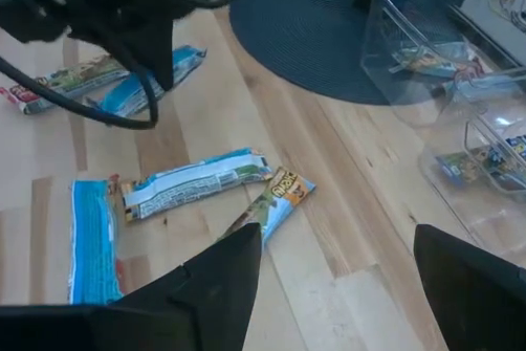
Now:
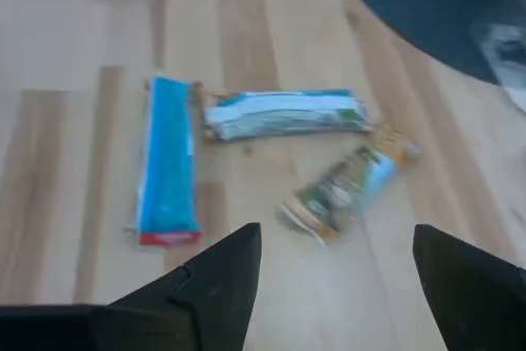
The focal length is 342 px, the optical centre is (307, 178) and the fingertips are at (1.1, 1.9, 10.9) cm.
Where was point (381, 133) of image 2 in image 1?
[277, 178]
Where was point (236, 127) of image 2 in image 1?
[150, 205]
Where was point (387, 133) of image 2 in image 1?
[282, 177]
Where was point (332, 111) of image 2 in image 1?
[234, 171]
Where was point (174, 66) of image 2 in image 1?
[96, 166]
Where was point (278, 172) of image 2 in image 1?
[192, 234]
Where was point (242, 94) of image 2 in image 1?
[153, 176]
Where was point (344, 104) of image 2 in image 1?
[244, 161]
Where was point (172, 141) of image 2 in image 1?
[94, 230]
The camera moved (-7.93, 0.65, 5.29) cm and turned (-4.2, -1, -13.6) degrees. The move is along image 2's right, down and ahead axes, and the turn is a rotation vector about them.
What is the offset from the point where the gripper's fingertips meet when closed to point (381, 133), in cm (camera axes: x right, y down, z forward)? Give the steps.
In image 1: (277, 178)
Lens distortion: small
Corrected for the turn = (277, 178) rotated by (4.2, 1, 13.6) degrees = (287, 147)
Disparity in x = 287 - 381 = -94 px
Pixels from centre = 287 - 307 = -20 px
Depth = (focal length * move right - pixels from centre * move ahead) / disparity = (342 * (-7.93) - (-20) * 5.29) / (-94) = (-2712.06 - (-105.8)) / (-94) = -2606.26 / (-94) = 27.7 cm
Right of the camera = (x - centre x) * depth / focal length = (381 - 307) * 27.7 / 342 = 6.0 cm
Down from the camera = (y - centre y) * depth / focal length = (133 - 178) * 27.7 / 342 = -3.6 cm
From the fingertips = (right, down, depth) - fingertips = (6.0, -3.6, 27.7) - (1.1, 1.9, 10.9) = (4.9, -5.5, 16.8) cm
Between the fingers? no
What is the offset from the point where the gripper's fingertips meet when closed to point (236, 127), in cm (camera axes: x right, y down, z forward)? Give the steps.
In image 1: (150, 205)
Lens distortion: small
Corrected for the turn = (150, 205) rotated by (4.2, 1, 13.6) degrees = (158, 143)
Disparity in x = 158 - 236 = -78 px
Pixels from centre = 158 - 307 = -149 px
Depth = (focal length * move right - pixels from centre * move ahead) / disparity = (342 * (-7.93) - (-149) * 5.29) / (-78) = (-2712.06 - (-788.21)) / (-78) = -1923.85 / (-78) = 24.7 cm
Right of the camera = (x - centre x) * depth / focal length = (236 - 307) * 24.7 / 342 = -5.1 cm
Down from the camera = (y - centre y) * depth / focal length = (127 - 178) * 24.7 / 342 = -3.7 cm
From the fingertips = (right, down, depth) - fingertips = (-5.1, -3.7, 24.7) - (1.1, 1.9, 10.9) = (-6.2, -5.6, 13.8) cm
Between the fingers? no
